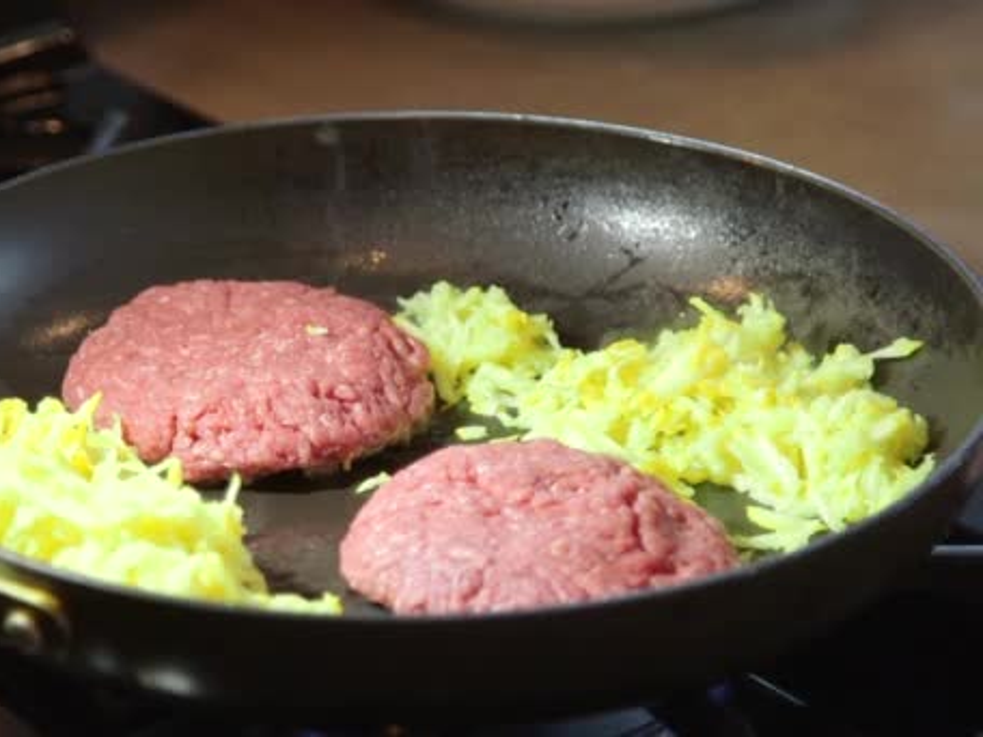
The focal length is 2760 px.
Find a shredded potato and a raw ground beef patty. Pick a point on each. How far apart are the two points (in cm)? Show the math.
Shredded potato: at (690, 408), depth ≈ 76.4 cm
Raw ground beef patty: at (522, 531), depth ≈ 69.0 cm
Difference in the image plane ≈ 6.0 cm
Depth difference = 76.4 − 69.0 = 7.4 cm
Total distance = √(difference in the image plane² + depth difference²) = √(6.0² + 7.4²) = 9.5 cm
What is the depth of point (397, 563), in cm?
69.1
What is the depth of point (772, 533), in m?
0.724
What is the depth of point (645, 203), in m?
0.833
